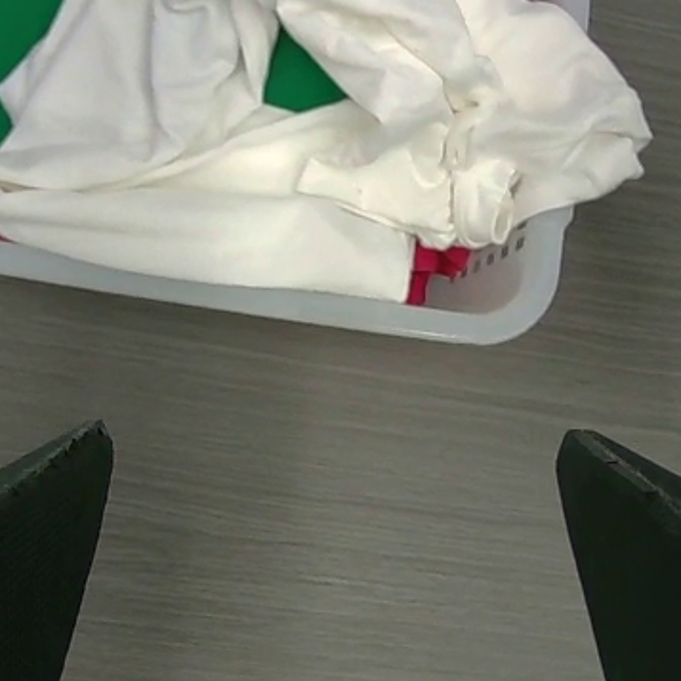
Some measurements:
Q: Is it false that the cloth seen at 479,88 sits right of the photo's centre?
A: no
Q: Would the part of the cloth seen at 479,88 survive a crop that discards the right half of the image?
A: no
